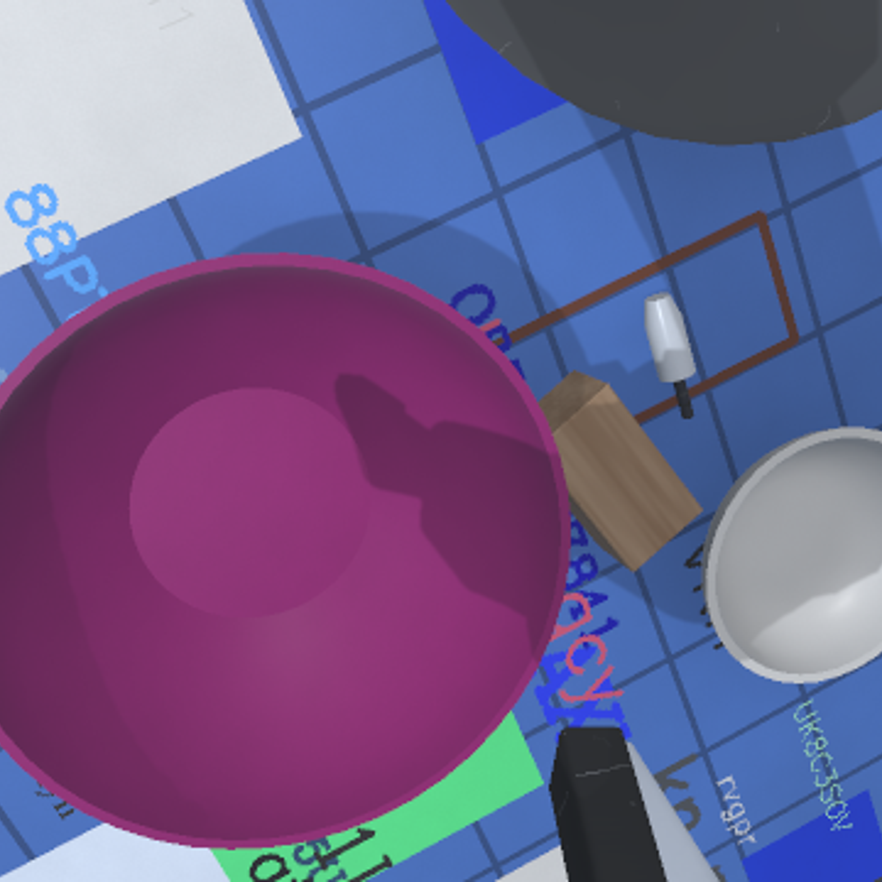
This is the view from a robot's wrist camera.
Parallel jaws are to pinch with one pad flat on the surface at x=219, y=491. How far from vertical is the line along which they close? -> 0 deg
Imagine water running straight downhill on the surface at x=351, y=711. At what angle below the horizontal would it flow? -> 53 deg
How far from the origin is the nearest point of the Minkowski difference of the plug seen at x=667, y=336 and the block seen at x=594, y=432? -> 1.6 centimetres
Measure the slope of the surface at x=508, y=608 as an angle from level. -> 64 deg
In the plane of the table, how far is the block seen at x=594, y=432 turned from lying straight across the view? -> 51 deg
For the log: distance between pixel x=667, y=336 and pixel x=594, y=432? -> 3.8 centimetres
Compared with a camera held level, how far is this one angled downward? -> 67 deg
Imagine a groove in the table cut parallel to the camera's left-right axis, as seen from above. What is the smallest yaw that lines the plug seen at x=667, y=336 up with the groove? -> 71 deg
